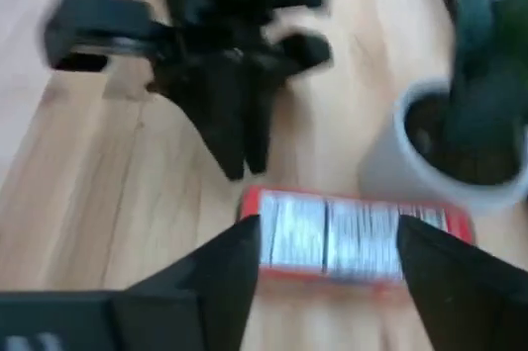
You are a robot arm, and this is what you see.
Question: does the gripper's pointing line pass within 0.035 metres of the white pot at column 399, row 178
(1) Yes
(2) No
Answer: 2

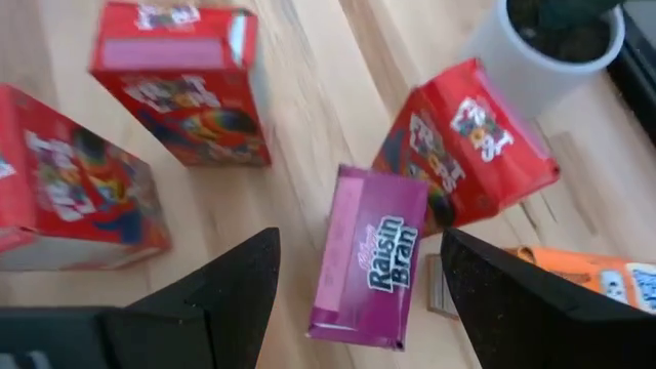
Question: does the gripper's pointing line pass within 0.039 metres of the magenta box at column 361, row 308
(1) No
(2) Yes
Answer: 2

